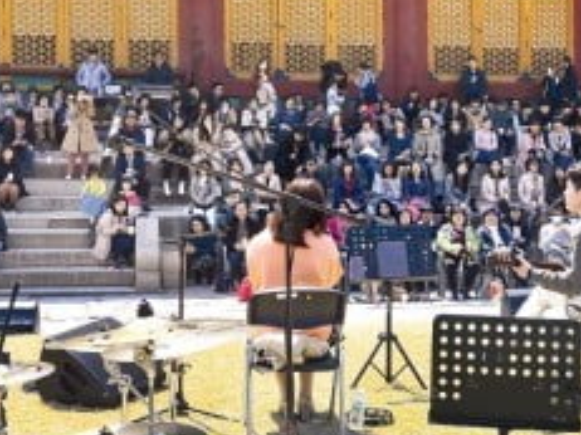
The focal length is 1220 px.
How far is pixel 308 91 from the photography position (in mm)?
21303

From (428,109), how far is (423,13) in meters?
2.08

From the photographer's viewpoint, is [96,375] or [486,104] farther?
[486,104]

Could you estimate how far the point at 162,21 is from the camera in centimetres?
2093

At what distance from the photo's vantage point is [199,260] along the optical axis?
1659 centimetres

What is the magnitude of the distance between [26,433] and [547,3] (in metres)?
15.8

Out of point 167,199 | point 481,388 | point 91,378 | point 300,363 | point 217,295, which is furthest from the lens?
point 167,199

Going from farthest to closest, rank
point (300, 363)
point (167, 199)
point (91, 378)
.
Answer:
point (167, 199), point (91, 378), point (300, 363)

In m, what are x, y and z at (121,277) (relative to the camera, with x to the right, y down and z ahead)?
(-2.18, 0.78, 16.30)

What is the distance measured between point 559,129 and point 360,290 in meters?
5.70

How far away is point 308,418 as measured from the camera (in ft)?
27.3

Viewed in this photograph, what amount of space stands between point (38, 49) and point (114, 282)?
608 centimetres

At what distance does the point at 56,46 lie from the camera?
20.8 m

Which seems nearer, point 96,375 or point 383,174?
point 96,375

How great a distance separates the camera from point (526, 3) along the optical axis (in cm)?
2153

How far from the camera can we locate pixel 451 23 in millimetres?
21458

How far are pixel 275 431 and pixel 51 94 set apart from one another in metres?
13.4

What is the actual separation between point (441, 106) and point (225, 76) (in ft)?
12.3

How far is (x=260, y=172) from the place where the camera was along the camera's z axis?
17.7 metres

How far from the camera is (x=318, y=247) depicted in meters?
8.05

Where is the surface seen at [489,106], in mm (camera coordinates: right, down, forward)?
(3360, -1870, 20474)

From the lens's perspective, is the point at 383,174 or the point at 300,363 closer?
the point at 300,363

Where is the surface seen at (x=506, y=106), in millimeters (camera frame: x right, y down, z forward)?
(3793, -1938, 21200)
